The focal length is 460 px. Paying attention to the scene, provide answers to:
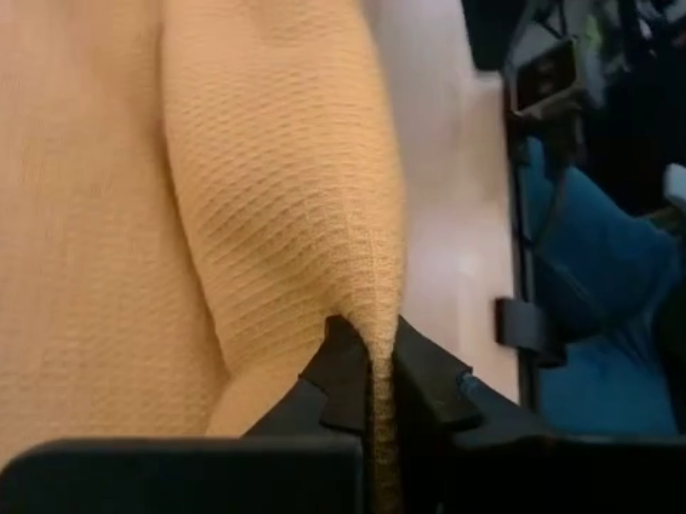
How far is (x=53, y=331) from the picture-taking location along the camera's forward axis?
131 millimetres

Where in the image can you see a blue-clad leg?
(590, 227)

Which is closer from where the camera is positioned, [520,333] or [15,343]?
[15,343]

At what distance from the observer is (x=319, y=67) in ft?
0.43

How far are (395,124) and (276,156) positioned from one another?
158 mm

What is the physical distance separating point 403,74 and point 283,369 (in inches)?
8.79

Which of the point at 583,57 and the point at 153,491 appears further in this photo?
the point at 583,57

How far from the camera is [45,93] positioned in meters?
0.15

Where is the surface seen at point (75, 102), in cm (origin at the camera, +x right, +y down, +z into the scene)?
(-9.3, -5.4, 15.5)

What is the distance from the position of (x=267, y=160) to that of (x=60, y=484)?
0.315 ft

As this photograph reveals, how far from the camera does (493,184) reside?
30.7 centimetres

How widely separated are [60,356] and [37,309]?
0.01 metres

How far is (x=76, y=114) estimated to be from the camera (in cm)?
15.4

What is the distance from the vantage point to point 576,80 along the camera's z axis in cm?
29.9

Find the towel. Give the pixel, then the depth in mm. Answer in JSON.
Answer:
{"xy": [276, 186], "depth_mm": 118}

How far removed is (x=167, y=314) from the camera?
0.498 ft

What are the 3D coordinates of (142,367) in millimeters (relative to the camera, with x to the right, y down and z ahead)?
(-63, 35, 142)

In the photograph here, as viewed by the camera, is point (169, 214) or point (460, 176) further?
point (460, 176)

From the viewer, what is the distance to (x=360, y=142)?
119 millimetres
